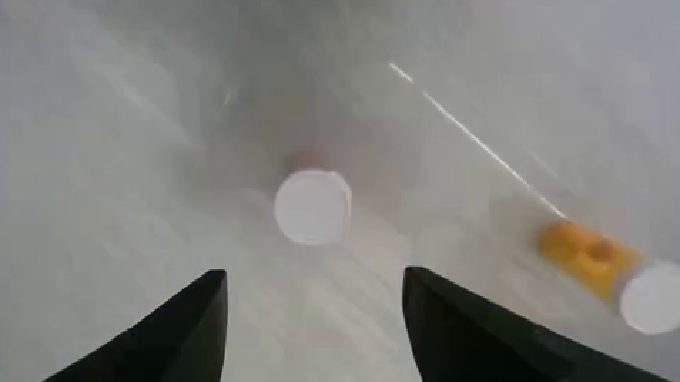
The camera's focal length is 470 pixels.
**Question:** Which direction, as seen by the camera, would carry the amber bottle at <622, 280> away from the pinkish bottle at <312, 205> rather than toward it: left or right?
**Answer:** Right

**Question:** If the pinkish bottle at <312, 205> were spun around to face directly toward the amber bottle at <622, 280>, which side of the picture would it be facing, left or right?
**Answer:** Right

